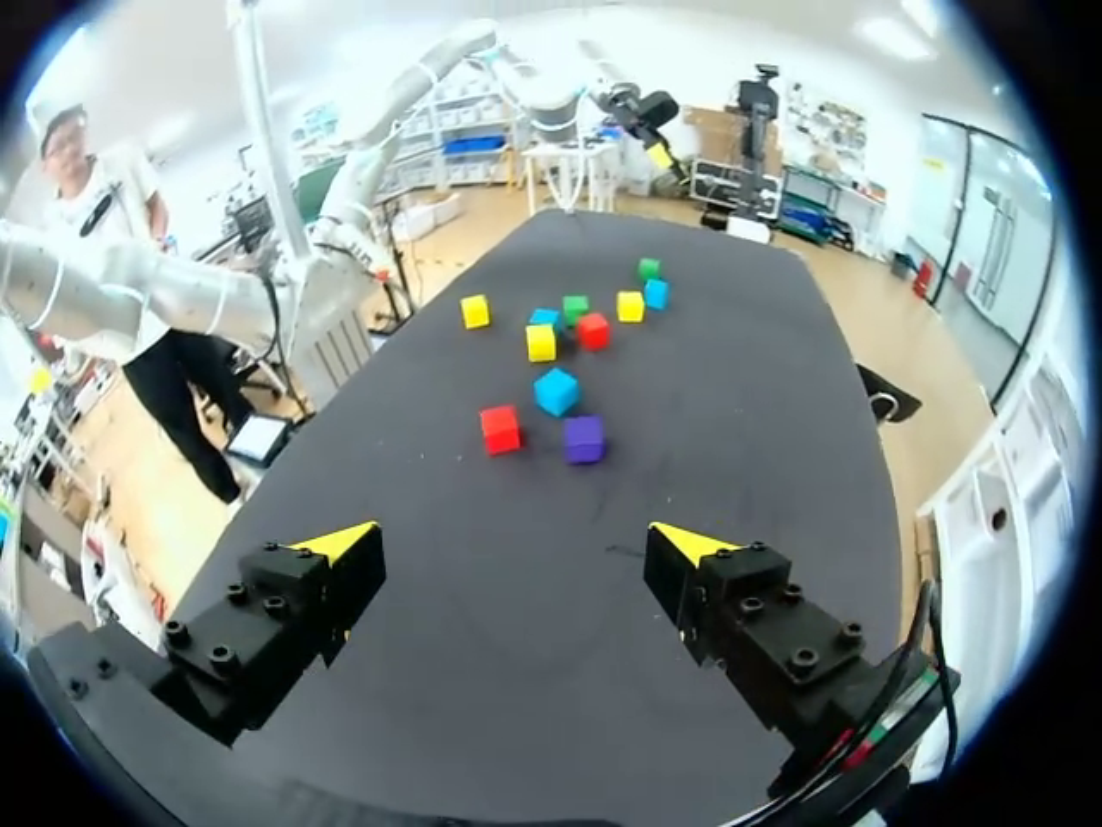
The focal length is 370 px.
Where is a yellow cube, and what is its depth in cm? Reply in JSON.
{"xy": [476, 309], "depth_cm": 47.5}
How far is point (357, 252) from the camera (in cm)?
66.5
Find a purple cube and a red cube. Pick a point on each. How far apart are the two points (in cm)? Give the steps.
Purple cube: at (582, 429), depth ≈ 31.1 cm
Red cube: at (500, 421), depth ≈ 32.6 cm
Difference across the image ≈ 7.2 cm
Depth difference = 32.6 − 31.1 = 1.5 cm
Total distance = √(difference across the image² + depth difference²) = √(7.2² + 1.5²) = 7.4 cm
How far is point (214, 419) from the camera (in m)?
1.502
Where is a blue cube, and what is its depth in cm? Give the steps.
Position in the image: (557, 388)
Opposite edges: (542, 375), (571, 408)
Span in pixels = √((571 − 542)² + (408 − 375)²) = 44 px
Real span ≈ 4.3 cm
Depth = focal length × real span / span in pixels = 370 × 4.3 / 44 = 36.2 cm
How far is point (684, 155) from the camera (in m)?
3.021
